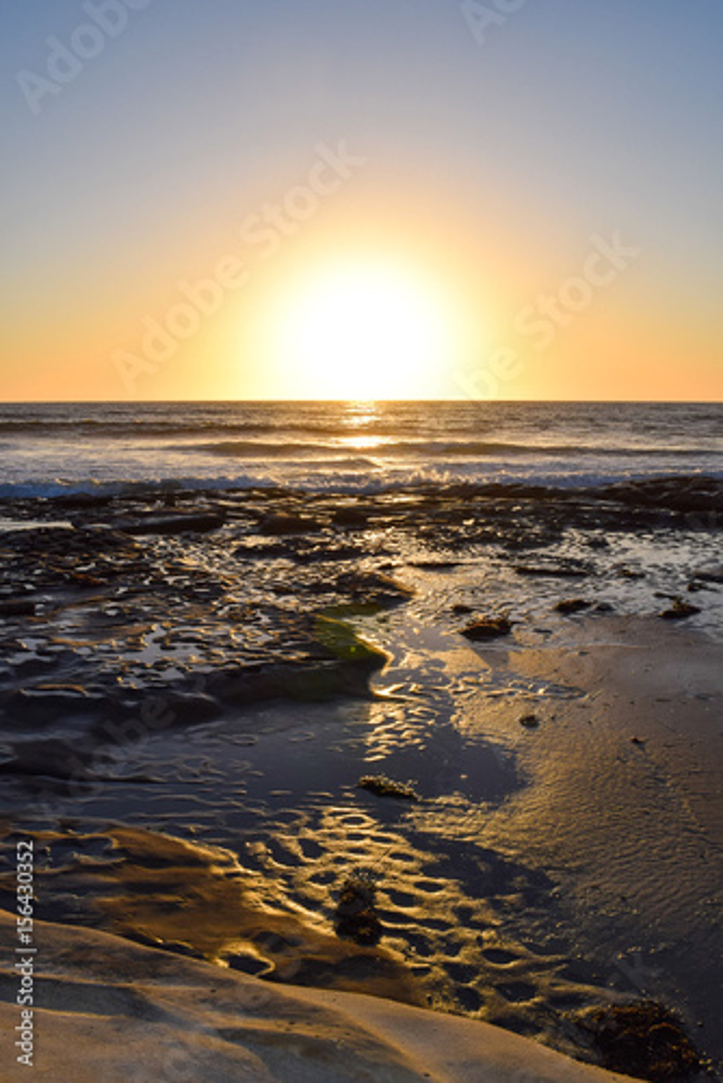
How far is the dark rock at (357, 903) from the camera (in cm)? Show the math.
Endpoints: (356, 870), (367, 945)
True size ~ 32.7 cm
Apparent size = sqrt((367 - 356)**2 + (945 - 870)**2) = 76 px
Focal length ~ 730 px
Distance from the camera = focal length * true size / apparent size = 730 * 32.7 / 76 = 314.1 cm
